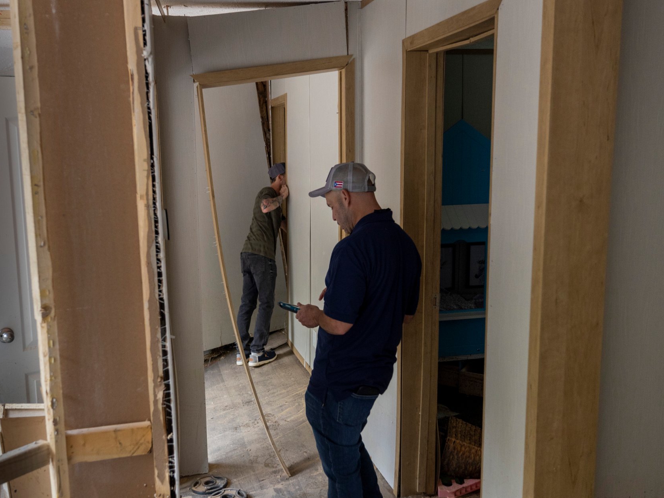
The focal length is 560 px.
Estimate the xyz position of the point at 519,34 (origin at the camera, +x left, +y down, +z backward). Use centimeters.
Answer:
(-53, -62, -167)

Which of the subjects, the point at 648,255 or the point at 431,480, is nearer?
the point at 648,255

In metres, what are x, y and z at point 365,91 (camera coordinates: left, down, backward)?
(-0.16, -0.78, -2.82)

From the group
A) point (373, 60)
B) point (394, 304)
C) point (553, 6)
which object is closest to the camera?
point (553, 6)

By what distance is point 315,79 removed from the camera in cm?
393

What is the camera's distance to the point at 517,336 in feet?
5.79

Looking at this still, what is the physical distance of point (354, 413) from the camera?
219 cm

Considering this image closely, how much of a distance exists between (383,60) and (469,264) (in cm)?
141

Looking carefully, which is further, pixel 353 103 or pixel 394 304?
pixel 353 103

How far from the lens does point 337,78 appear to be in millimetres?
3236

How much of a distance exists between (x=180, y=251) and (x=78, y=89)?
64.3 inches

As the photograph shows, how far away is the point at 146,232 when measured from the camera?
1.19 metres

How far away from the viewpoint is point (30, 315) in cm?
270

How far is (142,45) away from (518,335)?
4.36ft

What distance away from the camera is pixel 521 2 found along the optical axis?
5.43 feet

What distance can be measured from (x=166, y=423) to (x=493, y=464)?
46.7 inches

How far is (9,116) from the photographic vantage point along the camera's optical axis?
2.55 meters

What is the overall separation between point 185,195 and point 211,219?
6.27ft

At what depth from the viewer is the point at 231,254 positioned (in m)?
4.80

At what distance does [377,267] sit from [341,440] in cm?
70

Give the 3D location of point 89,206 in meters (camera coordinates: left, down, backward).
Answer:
(0.53, -0.09, -1.19)

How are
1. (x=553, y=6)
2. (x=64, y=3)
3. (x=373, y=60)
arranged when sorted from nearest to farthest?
(x=64, y=3) → (x=553, y=6) → (x=373, y=60)
